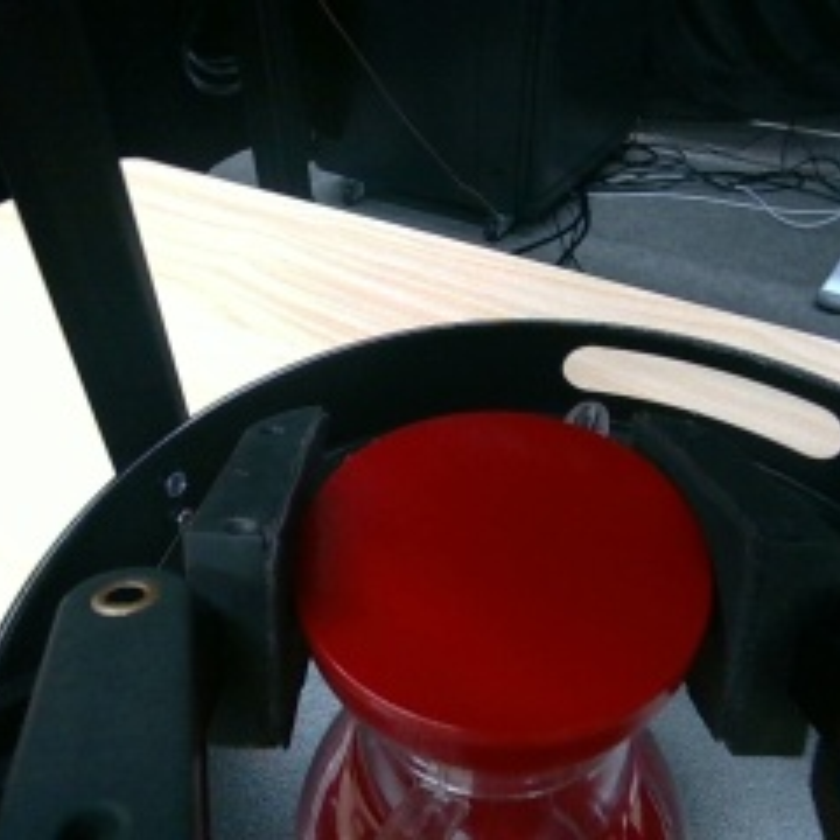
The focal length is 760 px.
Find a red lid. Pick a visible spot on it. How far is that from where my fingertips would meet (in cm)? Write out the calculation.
Where the fingertips would meet: pixel (468, 463), depth ≈ 11.2 cm
Red lid: pixel (505, 586), depth ≈ 7.3 cm
Forward = object depth − fingertip depth = 7.3 − 11.2 = -3.9 cm
Right of the fingertips ≈ 0.0 cm
Down from the fingertips ≈ 0.9 cm
Total distance = √(forward² + right² + down²) = √((-3.9)² + 0.0² + 0.9²) = 4.0 cm
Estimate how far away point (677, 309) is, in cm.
33.4
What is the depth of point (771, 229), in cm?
171.6
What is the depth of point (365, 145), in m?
1.711
